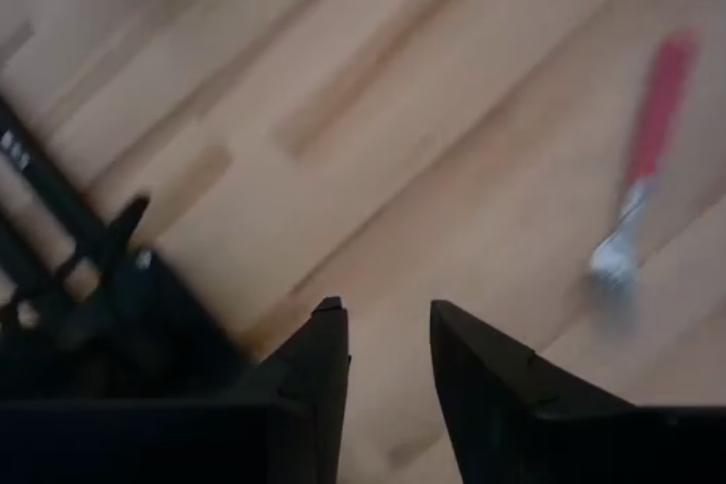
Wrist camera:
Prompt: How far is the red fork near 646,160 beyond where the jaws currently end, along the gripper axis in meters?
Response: 0.177

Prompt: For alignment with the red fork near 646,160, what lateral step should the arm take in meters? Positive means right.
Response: 0.170

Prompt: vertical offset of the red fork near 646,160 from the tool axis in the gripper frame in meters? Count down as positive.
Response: -0.014

